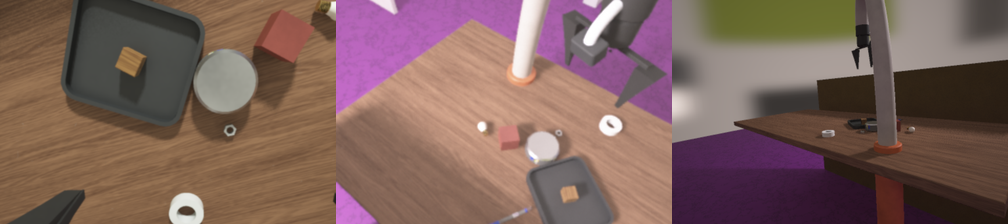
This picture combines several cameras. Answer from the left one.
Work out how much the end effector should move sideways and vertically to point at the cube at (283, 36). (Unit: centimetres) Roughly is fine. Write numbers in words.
right eleven centimetres; up seven centimetres
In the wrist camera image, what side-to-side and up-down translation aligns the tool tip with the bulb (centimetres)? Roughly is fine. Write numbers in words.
right seventeen centimetres; up eleven centimetres
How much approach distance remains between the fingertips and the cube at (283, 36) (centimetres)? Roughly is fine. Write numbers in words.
twenty-four centimetres
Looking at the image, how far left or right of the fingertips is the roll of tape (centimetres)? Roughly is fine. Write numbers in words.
left one centimetre
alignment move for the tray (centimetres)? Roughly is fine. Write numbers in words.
left seven centimetres; up eight centimetres
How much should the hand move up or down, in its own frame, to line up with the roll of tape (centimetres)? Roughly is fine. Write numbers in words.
down twenty-one centimetres
